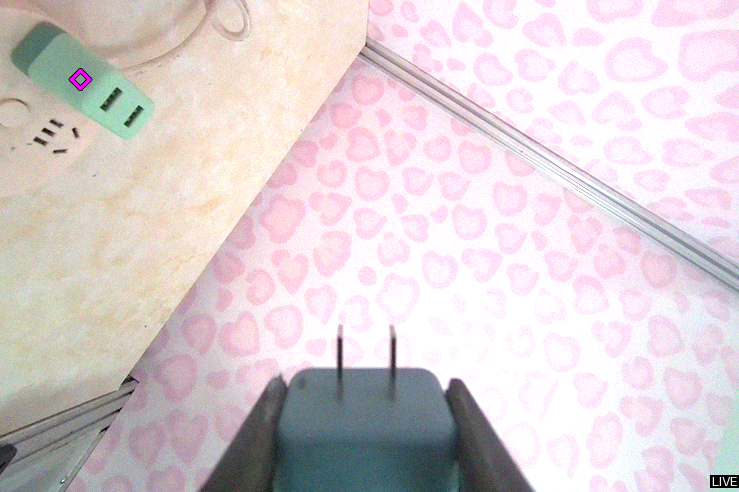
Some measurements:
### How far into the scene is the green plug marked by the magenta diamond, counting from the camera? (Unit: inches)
6.4

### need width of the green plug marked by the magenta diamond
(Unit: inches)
1.0

